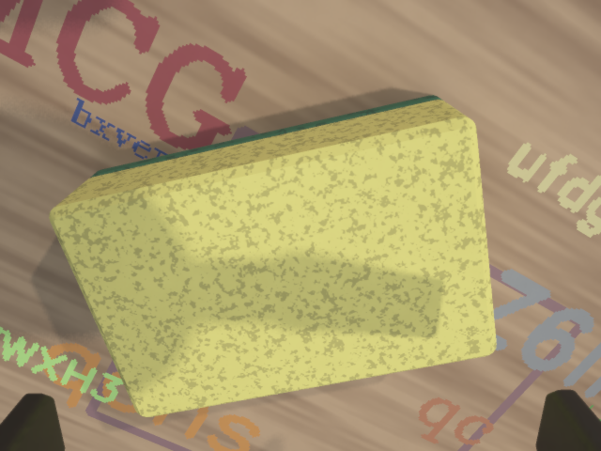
Measured from the camera, the closer of the spot at (65, 192) and the spot at (377, 145) is the spot at (377, 145).
The sponge seen at (287, 257) and the spot at (336, 16) sit about 6.2 centimetres from each other.
The camera sees the sponge seen at (287, 257) at a depth of 12.4 centimetres.
The spot at (400, 74) has a depth from the camera of 13.8 centimetres.
A straight line from the spot at (65, 192) to the spot at (596, 311) would be 16.8 centimetres long.
